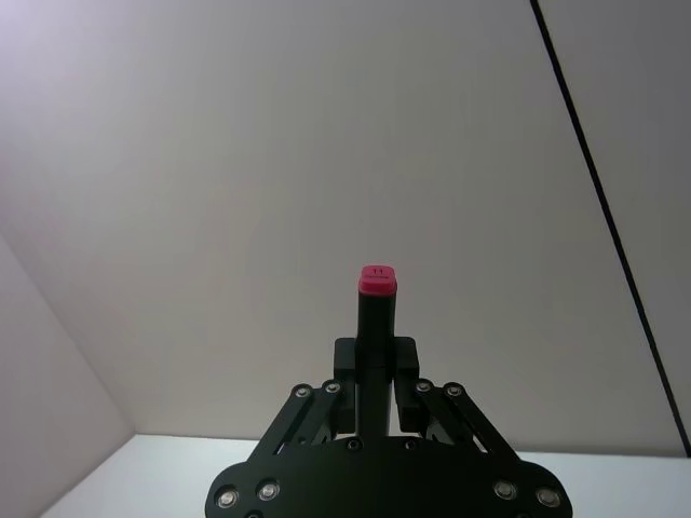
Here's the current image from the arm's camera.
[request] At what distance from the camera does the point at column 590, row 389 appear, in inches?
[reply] 14.4 in.
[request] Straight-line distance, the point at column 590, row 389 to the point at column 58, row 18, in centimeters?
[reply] 67.8 cm.
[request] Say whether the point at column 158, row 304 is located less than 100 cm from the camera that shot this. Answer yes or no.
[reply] Yes.
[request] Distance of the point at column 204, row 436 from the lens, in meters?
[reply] 0.765 m.
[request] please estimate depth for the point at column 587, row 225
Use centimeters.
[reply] 31.0 cm.
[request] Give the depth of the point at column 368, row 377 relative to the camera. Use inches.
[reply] 6.4 in.
